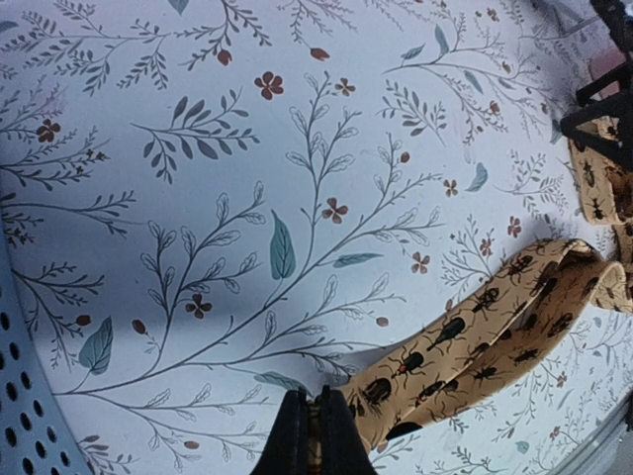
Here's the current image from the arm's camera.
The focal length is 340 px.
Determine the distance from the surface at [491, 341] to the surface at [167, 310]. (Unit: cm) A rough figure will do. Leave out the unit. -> 18
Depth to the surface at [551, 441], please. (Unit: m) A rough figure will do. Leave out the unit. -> 0.24
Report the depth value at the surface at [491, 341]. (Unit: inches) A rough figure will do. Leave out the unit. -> 7
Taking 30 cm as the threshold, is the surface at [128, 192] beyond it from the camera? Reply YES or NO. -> NO.
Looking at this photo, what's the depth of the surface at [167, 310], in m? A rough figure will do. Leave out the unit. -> 0.15
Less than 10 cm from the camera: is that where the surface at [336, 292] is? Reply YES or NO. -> NO.
